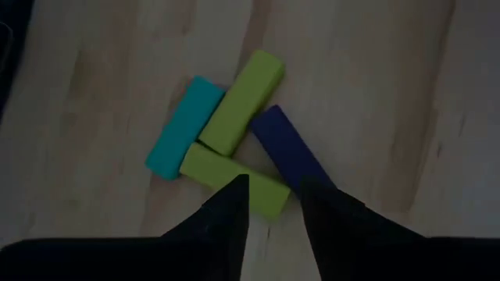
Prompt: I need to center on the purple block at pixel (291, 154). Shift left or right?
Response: right

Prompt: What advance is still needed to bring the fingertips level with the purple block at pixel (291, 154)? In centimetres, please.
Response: 5.6

